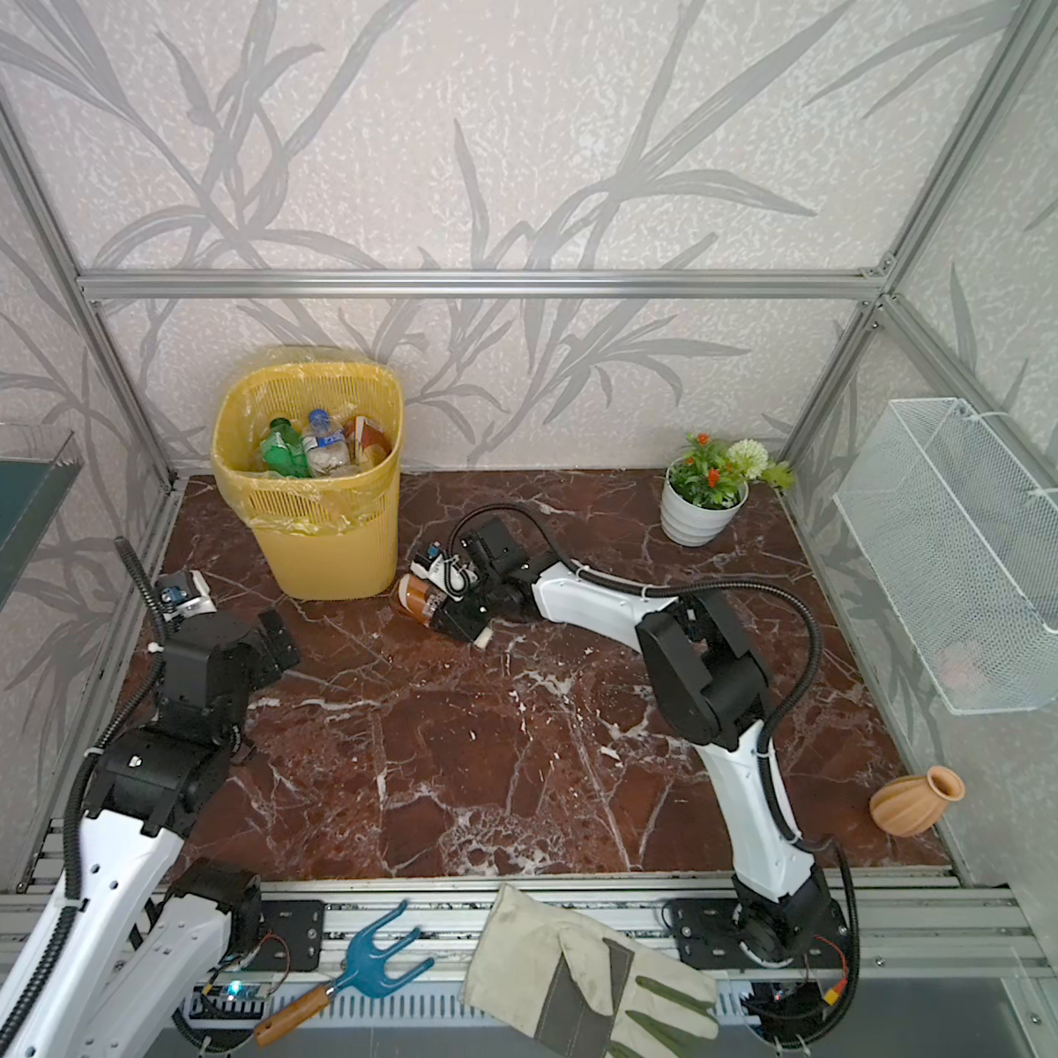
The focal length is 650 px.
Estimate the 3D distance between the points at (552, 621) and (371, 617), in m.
0.372
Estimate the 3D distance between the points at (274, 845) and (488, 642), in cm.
39.6
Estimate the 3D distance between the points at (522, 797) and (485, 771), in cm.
5.9
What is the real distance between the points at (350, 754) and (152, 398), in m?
0.700
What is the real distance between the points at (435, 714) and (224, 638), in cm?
46.3
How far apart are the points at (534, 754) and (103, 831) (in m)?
0.568
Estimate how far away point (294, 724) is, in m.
0.922
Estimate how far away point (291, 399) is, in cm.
99.9
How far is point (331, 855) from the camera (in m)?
0.812
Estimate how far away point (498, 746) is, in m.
0.902
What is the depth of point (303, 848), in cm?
81.6
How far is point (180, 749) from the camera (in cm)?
50.9
